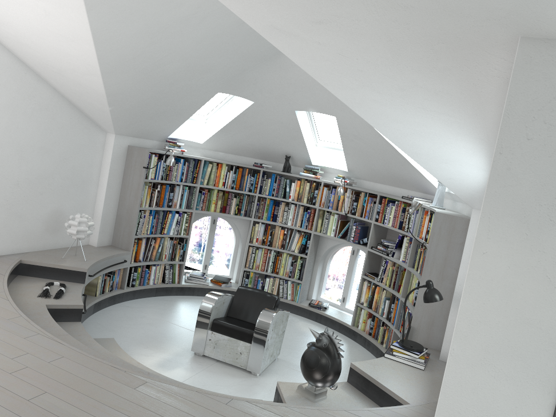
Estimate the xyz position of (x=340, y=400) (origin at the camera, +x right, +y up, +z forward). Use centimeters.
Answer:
(49, -151, 405)

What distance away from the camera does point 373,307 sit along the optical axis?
6.79 m

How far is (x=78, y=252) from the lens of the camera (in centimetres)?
615

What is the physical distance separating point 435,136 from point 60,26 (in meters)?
3.15

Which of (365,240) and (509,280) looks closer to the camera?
(509,280)

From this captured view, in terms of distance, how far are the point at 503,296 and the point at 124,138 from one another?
526 cm

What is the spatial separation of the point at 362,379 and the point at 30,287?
3398mm

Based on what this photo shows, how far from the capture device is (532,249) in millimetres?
2526

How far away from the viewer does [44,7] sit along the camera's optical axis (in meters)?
3.91

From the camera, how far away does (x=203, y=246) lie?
2493 cm

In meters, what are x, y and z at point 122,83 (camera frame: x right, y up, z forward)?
(-1.58, 1.27, 5.11)

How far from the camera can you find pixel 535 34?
8.12 ft

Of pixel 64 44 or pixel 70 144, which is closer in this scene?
pixel 64 44

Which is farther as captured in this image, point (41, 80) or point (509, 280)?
point (41, 80)

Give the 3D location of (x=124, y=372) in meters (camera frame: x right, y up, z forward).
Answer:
(-1.04, -1.11, 3.47)

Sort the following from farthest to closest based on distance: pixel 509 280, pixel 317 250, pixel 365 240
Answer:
pixel 317 250 → pixel 365 240 → pixel 509 280

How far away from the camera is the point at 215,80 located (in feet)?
19.1

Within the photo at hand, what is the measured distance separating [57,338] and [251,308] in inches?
98.0

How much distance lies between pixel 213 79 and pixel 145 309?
3107 mm

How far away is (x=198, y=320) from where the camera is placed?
555cm

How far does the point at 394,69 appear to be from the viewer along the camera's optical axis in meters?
3.13

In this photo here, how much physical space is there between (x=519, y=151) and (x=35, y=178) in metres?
4.98

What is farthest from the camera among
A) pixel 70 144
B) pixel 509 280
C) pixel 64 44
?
pixel 70 144
